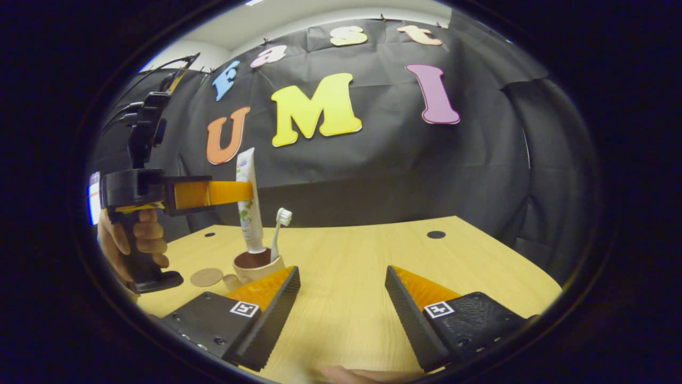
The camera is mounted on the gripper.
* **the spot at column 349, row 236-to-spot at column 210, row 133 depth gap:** 17.4 centimetres
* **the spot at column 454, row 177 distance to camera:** 49.2 centimetres
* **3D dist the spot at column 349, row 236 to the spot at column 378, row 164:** 26.8 centimetres
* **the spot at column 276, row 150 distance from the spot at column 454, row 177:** 66.0 centimetres
